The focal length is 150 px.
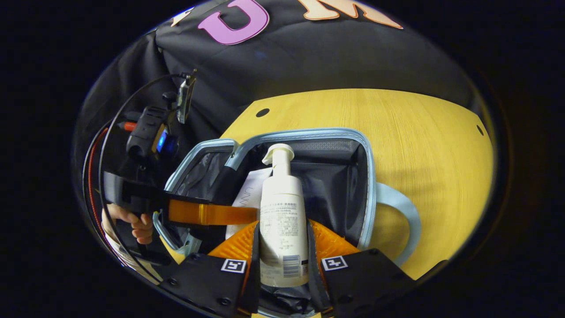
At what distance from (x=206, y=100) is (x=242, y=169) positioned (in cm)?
68.7

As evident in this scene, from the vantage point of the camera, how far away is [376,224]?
15.6 cm

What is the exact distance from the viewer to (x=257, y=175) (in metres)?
0.235

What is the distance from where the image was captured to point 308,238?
10.1 centimetres

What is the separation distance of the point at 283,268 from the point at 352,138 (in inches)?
7.08

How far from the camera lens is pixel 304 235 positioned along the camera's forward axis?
0.105m

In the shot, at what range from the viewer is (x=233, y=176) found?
218 mm

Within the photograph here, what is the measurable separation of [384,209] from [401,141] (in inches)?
6.66

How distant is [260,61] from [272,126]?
1.121 feet

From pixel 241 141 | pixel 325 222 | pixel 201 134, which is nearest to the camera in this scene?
pixel 325 222

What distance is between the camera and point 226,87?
55.1 centimetres

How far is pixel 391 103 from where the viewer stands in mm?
294

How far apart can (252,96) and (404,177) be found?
0.658 m

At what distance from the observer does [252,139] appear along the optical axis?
24.4cm

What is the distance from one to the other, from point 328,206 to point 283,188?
8.2cm

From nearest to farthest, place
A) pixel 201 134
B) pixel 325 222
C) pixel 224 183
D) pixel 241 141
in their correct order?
pixel 325 222 → pixel 224 183 → pixel 241 141 → pixel 201 134

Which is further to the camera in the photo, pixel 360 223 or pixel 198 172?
pixel 198 172

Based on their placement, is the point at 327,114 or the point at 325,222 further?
the point at 327,114

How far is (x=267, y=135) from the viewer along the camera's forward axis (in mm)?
235

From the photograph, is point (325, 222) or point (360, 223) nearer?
point (360, 223)

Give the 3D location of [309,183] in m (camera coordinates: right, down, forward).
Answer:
(0.039, 0.035, 0.205)

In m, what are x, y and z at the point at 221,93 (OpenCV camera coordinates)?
(-0.313, -0.398, 0.592)

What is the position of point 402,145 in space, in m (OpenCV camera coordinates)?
(0.243, -0.041, 0.209)
